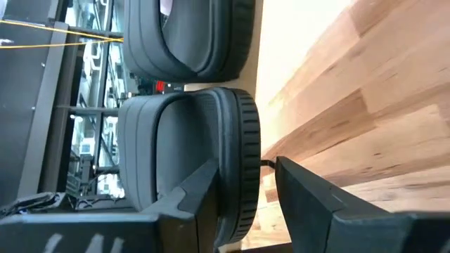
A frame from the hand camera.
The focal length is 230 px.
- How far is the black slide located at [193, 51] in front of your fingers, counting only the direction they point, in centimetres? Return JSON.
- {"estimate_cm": 3.2}
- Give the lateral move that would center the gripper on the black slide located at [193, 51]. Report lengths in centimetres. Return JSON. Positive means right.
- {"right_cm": -3.0}
